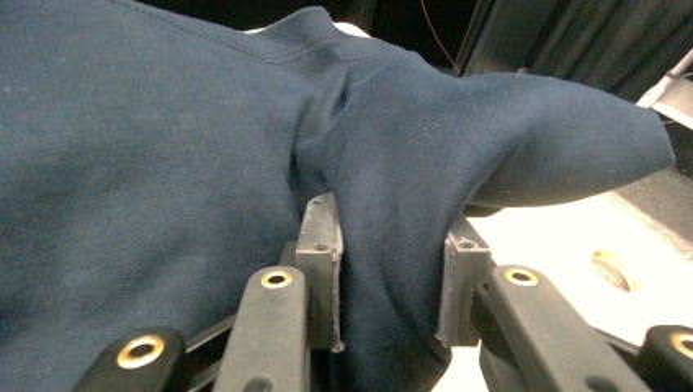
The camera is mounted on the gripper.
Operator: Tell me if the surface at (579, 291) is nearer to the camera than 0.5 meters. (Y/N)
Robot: Y
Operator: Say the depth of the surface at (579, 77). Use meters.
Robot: 1.85
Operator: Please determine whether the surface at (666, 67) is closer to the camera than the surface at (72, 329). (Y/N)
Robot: N
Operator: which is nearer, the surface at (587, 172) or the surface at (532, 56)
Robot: surface at (587, 172)
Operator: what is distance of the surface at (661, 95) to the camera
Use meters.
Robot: 1.52
